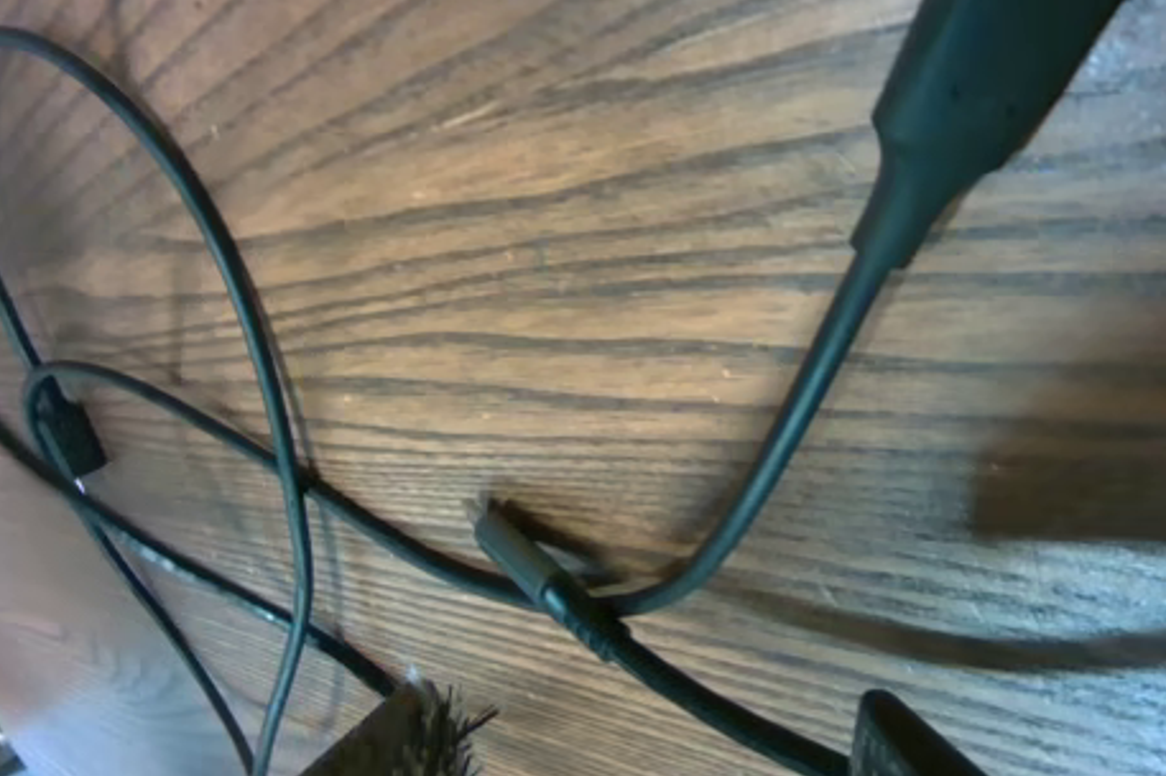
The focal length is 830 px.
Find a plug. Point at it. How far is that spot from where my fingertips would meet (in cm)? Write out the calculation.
Where the fingertips would meet: pixel (662, 729), depth ≈ 9.5 cm
Plug: pixel (1009, 24), depth ≈ 7.2 cm
Forward = object depth − fingertip depth = 7.2 − 9.5 = -2.3 cm
Right of the fingertips ≈ 3.0 cm
Down from the fingertips ≈ -7.0 cm
Straight-line distance = √(forward² + right² + down²) = √((-2.3)² + 3.0² + (-7.0)²) = 8.0 cm
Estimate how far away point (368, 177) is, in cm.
13.9
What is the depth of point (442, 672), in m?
0.205
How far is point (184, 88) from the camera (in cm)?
15.8
